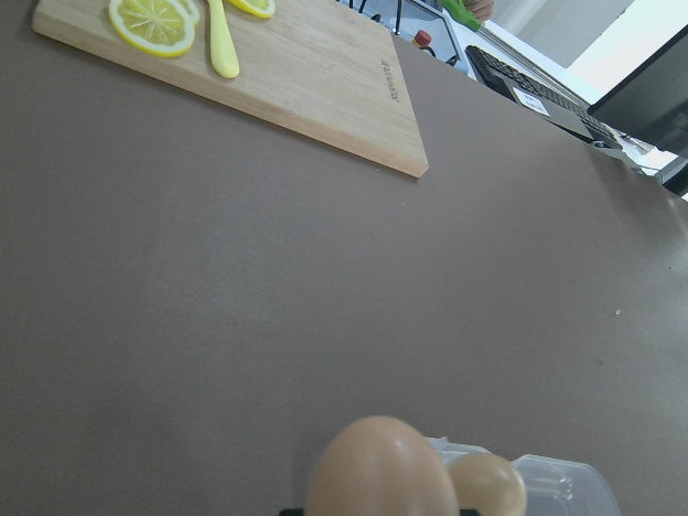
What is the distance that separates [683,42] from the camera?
749 mm

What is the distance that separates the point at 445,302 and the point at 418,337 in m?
0.054

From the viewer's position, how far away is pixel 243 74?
16.01 inches

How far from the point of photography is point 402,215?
445 mm

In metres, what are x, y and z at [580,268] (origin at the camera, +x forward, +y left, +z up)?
(0.568, -0.262, -0.012)

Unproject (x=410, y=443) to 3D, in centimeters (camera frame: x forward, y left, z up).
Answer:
(15.3, -2.0, -5.5)

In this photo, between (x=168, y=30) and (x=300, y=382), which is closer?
(x=300, y=382)

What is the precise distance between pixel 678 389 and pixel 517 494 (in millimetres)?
385

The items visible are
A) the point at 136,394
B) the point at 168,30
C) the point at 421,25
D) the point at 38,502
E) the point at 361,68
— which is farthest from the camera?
the point at 421,25

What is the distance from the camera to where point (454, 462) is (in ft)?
0.858

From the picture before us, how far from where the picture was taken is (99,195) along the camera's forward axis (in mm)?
293

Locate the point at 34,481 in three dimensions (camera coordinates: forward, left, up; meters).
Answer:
(0.200, 0.122, -0.088)

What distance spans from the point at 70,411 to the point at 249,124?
0.255 meters

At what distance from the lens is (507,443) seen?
351 mm

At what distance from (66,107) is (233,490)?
0.247m

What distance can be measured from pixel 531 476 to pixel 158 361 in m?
0.252

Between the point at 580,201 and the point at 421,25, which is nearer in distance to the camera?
the point at 580,201

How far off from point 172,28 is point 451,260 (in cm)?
28.5

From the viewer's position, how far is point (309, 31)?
509mm

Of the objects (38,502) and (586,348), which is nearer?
(38,502)

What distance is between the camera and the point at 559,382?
0.424 m

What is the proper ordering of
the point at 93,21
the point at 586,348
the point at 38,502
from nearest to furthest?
the point at 38,502 → the point at 93,21 → the point at 586,348

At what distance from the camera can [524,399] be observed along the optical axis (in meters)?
0.387
